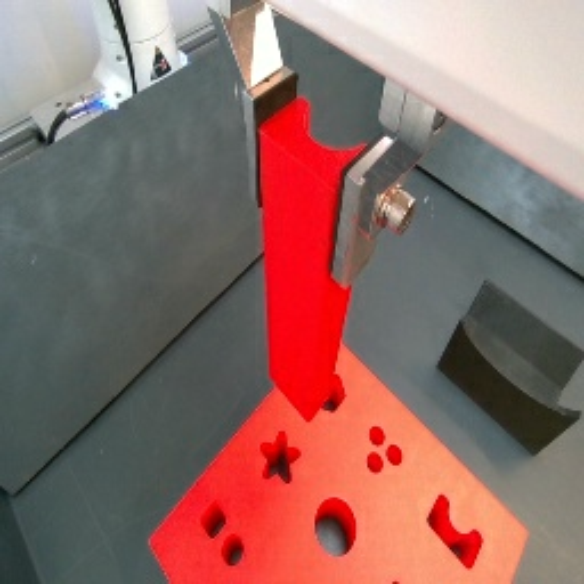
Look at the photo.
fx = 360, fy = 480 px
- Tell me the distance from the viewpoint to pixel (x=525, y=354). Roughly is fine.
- Roughly 425 mm
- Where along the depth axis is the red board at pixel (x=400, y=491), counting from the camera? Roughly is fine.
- Roughly 312 mm
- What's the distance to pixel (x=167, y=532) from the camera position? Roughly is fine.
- Roughly 296 mm
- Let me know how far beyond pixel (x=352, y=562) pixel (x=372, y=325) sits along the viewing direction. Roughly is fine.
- Roughly 167 mm
